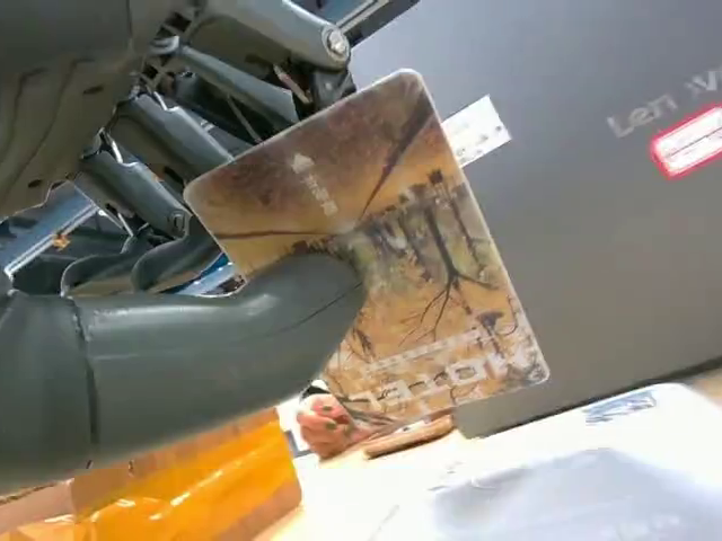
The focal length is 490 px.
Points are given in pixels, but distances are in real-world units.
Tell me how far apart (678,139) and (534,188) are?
0.067 metres

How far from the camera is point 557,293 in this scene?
26.6cm

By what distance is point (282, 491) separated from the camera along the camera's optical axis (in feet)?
1.029

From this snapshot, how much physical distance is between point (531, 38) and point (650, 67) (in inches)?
2.26

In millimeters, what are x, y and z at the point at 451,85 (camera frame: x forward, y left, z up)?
(275, -50, 103)

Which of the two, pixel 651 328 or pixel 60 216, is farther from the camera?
pixel 60 216

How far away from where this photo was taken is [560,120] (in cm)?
25.8

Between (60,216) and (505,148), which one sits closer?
(505,148)

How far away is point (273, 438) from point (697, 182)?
0.928 ft

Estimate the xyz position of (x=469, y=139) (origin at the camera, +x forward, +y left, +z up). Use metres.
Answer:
(0.274, -0.060, 0.073)

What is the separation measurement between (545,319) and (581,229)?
2.01 inches

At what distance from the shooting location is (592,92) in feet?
0.825

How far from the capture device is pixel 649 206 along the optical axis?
0.248 metres

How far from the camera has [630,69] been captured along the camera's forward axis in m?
0.246

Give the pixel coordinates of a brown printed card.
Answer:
[381,244]

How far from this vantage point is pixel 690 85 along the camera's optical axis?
23.8 cm

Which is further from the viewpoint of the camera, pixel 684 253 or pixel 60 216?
pixel 60 216

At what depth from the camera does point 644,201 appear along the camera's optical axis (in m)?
0.248
